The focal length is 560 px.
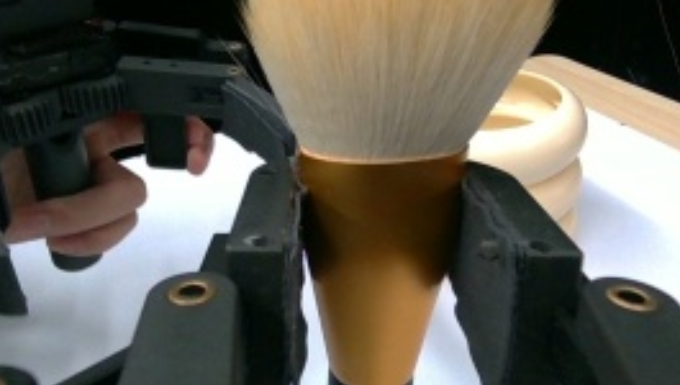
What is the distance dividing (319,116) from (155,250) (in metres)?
0.356

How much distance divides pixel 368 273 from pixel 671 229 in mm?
325

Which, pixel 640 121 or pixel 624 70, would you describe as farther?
pixel 624 70

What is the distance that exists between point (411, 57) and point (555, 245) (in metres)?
0.030

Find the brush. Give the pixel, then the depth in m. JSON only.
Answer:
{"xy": [401, 6], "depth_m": 0.069}

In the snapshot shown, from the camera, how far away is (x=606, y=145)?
434 millimetres

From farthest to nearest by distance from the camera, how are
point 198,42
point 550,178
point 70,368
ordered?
point 70,368 → point 550,178 → point 198,42

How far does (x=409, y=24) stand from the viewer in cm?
7.1

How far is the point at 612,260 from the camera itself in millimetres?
333

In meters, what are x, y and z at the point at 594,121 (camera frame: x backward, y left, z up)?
(-0.466, -0.211, 0.059)

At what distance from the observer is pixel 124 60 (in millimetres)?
215

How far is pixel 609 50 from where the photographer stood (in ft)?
4.467

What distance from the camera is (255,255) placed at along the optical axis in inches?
2.61

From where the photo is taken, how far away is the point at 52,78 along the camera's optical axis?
0.648ft

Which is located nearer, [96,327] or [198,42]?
[198,42]

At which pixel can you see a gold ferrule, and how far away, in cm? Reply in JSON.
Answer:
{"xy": [383, 239], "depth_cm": 8.7}

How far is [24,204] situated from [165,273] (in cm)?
16.0

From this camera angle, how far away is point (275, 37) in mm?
77

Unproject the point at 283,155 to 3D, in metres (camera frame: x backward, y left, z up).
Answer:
(-0.199, 0.020, 0.013)
